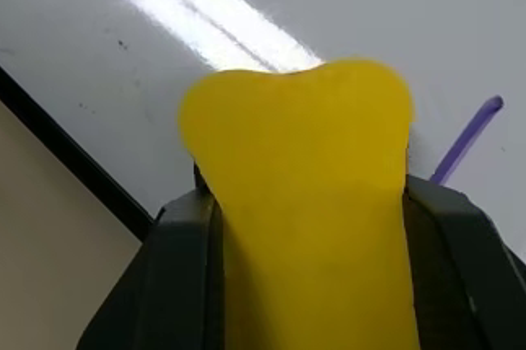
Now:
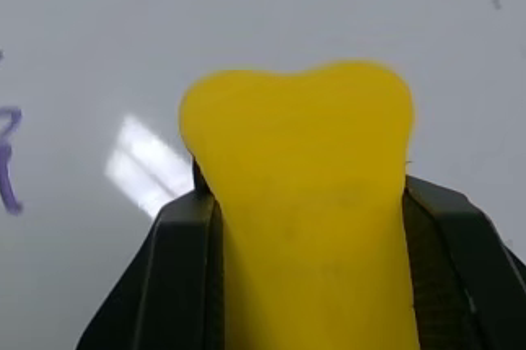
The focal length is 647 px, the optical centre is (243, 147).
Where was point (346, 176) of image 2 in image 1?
moved
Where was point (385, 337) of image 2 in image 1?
moved
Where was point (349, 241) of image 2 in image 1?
moved
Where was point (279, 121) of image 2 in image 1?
moved
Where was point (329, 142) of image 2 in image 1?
moved
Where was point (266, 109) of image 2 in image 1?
moved
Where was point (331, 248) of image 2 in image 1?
moved
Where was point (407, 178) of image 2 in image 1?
on the gripper
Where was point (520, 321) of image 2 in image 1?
on the gripper
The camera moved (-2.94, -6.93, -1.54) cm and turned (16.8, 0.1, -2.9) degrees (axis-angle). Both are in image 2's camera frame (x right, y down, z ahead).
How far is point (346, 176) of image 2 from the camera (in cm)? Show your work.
Match in image 1: it moved, so can't triangulate
Depth ≈ 9.6 cm
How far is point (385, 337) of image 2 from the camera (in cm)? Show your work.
Match in image 1: it moved, so can't triangulate
Depth ≈ 8.5 cm
